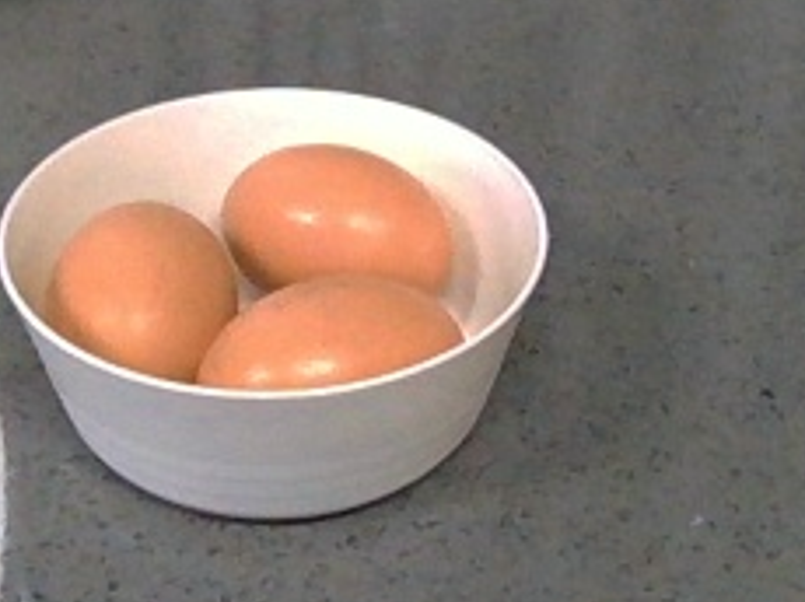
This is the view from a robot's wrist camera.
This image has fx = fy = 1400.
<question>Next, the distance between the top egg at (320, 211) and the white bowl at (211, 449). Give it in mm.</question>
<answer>Approx. 71 millimetres.</answer>
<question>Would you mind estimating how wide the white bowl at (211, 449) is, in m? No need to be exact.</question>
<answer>Approx. 0.11 metres.</answer>
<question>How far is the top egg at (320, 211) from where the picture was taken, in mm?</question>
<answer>Approx. 322 millimetres.</answer>
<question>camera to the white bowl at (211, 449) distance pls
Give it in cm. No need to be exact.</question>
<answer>Approx. 27 centimetres.</answer>
